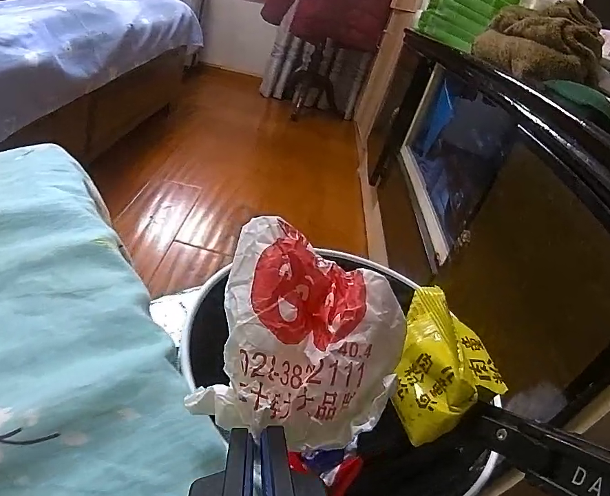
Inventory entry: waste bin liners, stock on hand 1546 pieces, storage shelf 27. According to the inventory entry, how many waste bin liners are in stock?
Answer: 1546 pieces
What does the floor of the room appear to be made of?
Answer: Polished wood
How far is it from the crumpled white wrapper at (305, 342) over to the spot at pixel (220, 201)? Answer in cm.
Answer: 115.8
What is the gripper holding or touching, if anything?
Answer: A crumpled white bag with red printing
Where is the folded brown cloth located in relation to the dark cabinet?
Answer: The folded brown cloth is on top of the dark cabinet.
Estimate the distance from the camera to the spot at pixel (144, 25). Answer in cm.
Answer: 108.3
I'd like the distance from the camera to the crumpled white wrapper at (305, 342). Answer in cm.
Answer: 11.9
